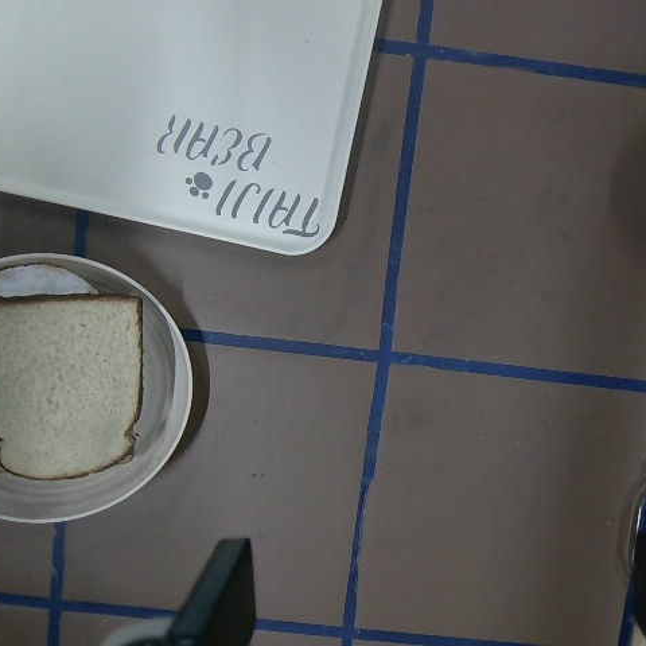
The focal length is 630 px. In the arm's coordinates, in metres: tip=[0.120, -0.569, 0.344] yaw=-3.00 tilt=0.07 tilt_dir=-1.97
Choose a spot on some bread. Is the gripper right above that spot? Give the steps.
Bread: at (59, 360)
Spot straight below the gripper: (394, 373)
Error right in the picture ≈ -0.252 m
Error up in the picture ≈ 0.019 m
Picture right, in the arm's axes = (cos(yaw), sin(yaw)) = (cos(-3.00), sin(-3.00)) = (-0.990, -0.141)
Picture up, in the arm's axes = (-sin(yaw), cos(yaw)) = (0.141, -0.990)
Move = error right * picture right + error up * picture up = -0.252 * (-0.990, -0.141) + 0.019 * (0.141, -0.990) = (0.252, 0.017) m
New position = tip + move = (0.120, -0.569) + (0.252, 0.017) = (0.372, -0.552) m
Length of the move = sqrt(0.252^2 + 0.017^2) = 0.253 m
Lined up (within 0.02 m)? 0.253 >= 0.02, so no
